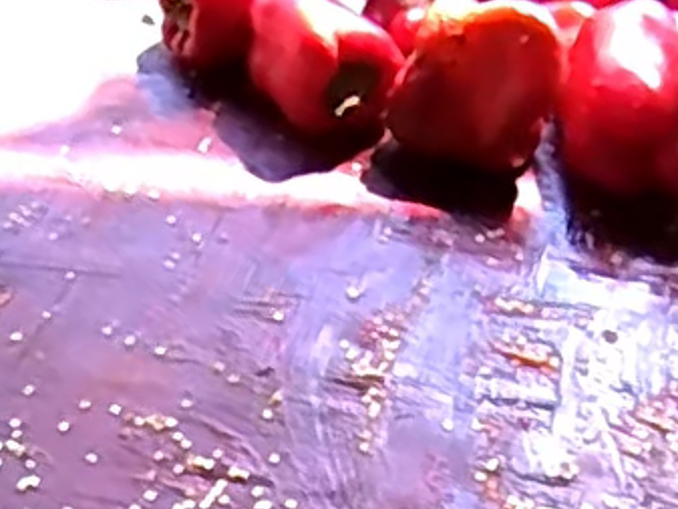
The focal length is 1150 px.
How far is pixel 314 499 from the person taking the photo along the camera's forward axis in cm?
46.9

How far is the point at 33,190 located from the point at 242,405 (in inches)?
7.61

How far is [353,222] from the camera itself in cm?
59.7

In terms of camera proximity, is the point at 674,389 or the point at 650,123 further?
the point at 650,123

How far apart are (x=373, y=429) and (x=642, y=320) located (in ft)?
0.470

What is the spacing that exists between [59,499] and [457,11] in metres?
0.315

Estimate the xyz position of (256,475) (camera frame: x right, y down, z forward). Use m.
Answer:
(-0.034, 0.093, 0.478)

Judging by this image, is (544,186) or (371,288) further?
(544,186)

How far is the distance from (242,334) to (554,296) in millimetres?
151

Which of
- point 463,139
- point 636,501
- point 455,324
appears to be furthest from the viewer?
point 463,139

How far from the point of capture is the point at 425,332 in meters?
0.537

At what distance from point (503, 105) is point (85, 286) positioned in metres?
0.228

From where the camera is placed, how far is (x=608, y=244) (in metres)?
0.583

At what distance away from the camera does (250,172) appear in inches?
24.85

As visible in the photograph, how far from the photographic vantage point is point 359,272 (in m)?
0.568

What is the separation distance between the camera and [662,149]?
0.581 metres

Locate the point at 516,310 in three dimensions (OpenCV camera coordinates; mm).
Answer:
(85, 27, 549)

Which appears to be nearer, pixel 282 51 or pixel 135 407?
pixel 135 407

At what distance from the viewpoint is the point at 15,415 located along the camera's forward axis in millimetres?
504

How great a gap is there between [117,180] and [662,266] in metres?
0.289

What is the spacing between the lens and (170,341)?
533 mm

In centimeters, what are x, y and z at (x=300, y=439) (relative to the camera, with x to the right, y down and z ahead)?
(-1.6, 8.0, 49.2)

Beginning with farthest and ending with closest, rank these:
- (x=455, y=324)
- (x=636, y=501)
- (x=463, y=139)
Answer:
(x=463, y=139) → (x=455, y=324) → (x=636, y=501)
